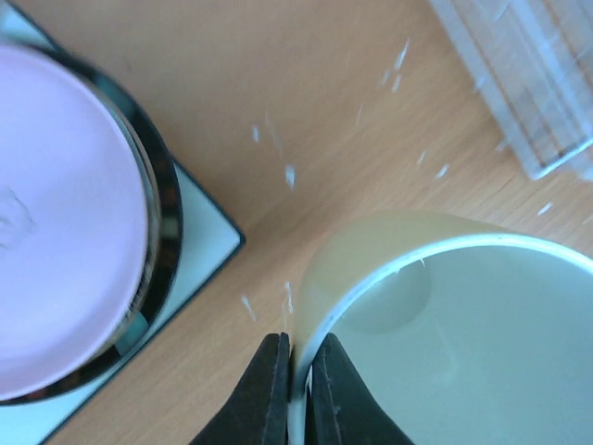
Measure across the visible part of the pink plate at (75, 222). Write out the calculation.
Real size: about 16.1 cm
Edge pixels: (74, 76), (74, 370)
Size in the image = 370 - 76 = 294 px
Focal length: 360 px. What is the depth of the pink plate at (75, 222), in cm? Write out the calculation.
Distance = focal length * real size / size in the image = 360 * 16.1 / 294 = 19.7 cm
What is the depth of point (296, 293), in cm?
25.8
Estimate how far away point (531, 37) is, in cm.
25.9
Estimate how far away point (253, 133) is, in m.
0.26
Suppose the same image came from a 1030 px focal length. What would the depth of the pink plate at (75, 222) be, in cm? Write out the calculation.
Distance = focal length * real size / size in the image = 1030 * 16.1 / 294 = 56.4 cm
